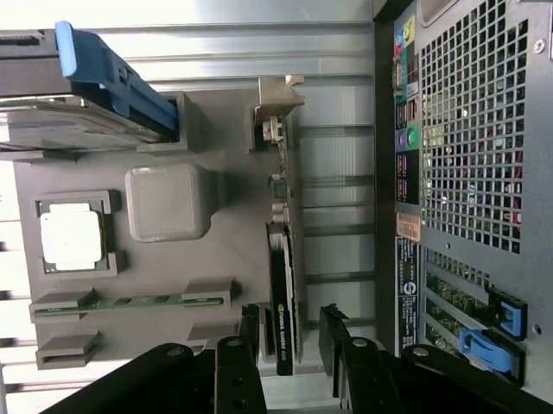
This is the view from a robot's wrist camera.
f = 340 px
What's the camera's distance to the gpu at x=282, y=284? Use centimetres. around 19.6 cm
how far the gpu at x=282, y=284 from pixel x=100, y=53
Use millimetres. around 141 mm
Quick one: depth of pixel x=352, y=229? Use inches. around 11.0 in
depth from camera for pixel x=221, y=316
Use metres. around 0.273 m
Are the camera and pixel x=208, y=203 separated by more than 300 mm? nope
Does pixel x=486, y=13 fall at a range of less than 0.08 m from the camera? nope
